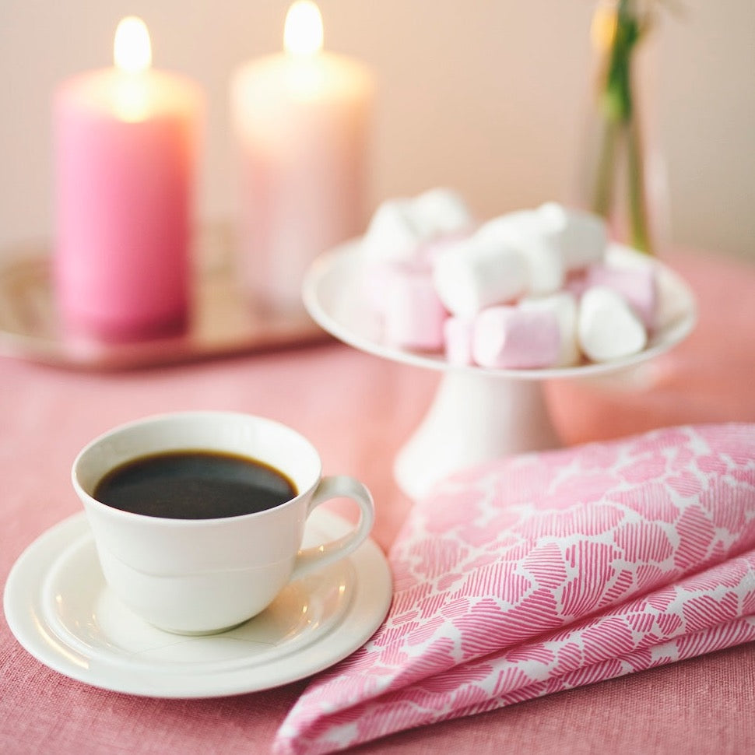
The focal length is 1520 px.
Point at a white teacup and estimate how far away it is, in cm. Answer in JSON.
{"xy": [212, 547], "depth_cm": 56.1}
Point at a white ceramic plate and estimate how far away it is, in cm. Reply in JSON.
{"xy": [365, 329], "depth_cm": 71.0}
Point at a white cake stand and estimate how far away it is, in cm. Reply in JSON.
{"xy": [465, 389], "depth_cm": 72.8}
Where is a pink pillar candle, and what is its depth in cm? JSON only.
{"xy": [126, 199], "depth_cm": 83.1}
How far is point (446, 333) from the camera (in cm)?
69.3
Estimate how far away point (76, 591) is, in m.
0.603
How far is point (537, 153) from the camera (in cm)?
109.3
